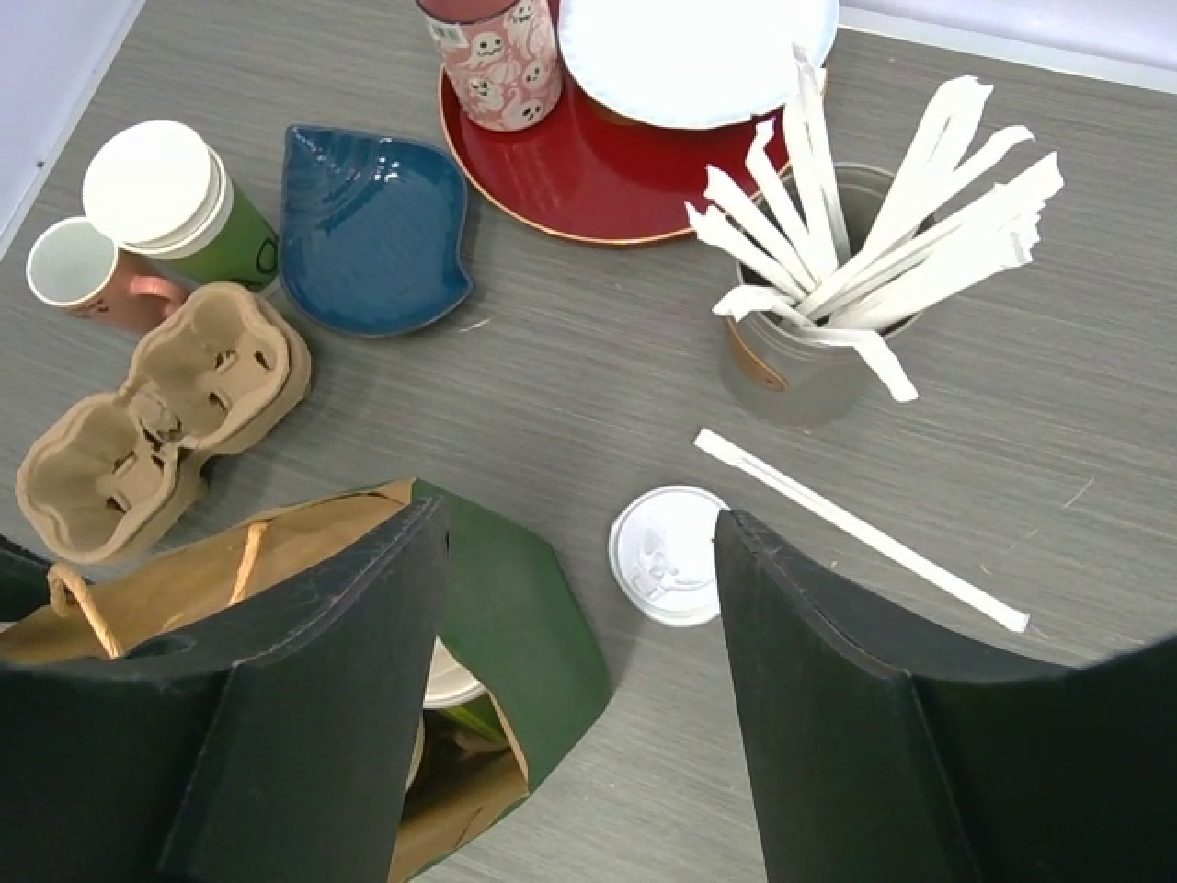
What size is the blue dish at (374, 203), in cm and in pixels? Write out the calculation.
Actual size ≈ 14.4 cm
Edge pixels: (282, 229), (461, 234)
Apparent size = √((461 − 282)² + (234 − 229)²) = 179 px
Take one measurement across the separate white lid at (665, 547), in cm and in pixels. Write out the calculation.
Actual size ≈ 8.9 cm
Edge pixels: (660, 623), (670, 485)
Apparent size = √((670 − 660)² + (623 − 485)²) = 138 px
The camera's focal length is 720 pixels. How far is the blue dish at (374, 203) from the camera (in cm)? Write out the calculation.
Depth = focal length × actual size / apparent size = 720 × 14.4 / 179 = 57.9 cm
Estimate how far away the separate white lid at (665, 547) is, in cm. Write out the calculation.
Depth = focal length × actual size / apparent size = 720 × 8.9 / 138 = 46.4 cm
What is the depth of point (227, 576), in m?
0.27
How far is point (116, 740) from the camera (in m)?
0.05
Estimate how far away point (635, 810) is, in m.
0.46
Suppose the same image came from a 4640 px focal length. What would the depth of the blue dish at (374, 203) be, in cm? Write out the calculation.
Depth = focal length × actual size / apparent size = 4640 × 14.4 / 179 = 373.3 cm
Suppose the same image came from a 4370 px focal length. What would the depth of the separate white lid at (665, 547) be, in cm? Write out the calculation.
Depth = focal length × actual size / apparent size = 4370 × 8.9 / 138 = 281.8 cm
